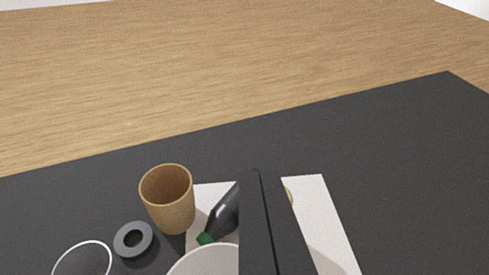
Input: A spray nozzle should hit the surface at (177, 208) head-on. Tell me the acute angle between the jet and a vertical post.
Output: 89 degrees
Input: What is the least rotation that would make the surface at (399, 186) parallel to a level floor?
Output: 0 degrees
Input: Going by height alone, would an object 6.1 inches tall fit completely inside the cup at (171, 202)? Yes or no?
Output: no
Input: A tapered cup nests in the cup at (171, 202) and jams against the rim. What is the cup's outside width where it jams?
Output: 3.0 inches
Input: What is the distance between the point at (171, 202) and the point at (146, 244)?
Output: 3.5 inches
